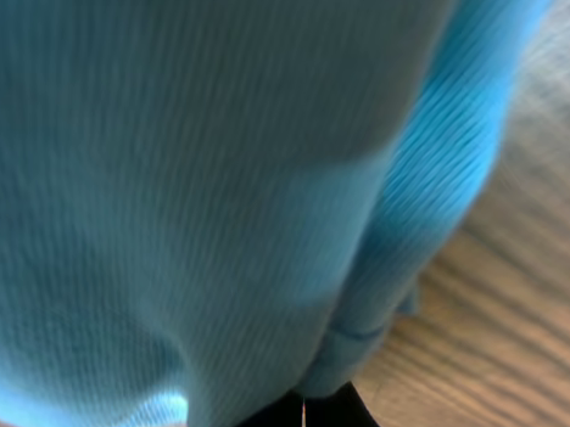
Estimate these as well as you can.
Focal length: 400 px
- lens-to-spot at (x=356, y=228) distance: 63 millimetres
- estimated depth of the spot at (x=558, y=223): 72 millimetres
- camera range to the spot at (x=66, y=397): 77 millimetres
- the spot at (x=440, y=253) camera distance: 77 millimetres
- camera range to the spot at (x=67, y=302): 68 millimetres
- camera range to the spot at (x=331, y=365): 76 millimetres
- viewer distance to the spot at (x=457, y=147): 59 millimetres
